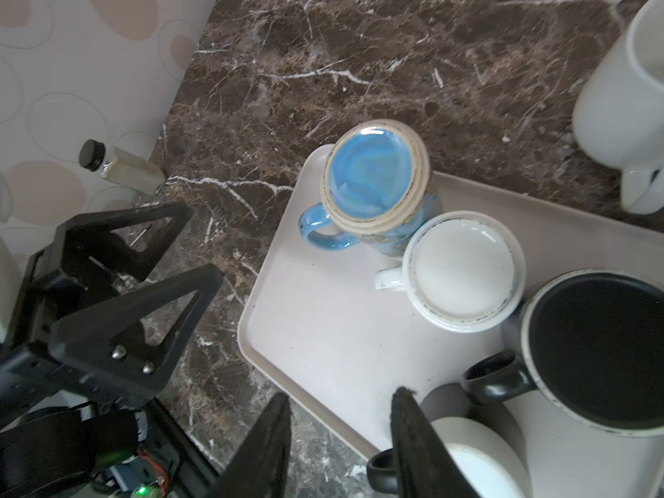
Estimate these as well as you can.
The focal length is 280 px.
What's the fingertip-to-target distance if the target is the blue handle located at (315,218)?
about 0.158 meters
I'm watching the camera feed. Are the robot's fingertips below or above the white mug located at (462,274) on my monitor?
below
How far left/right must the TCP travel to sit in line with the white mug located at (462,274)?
right by 0.087 meters
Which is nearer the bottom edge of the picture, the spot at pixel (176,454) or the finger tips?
the spot at pixel (176,454)
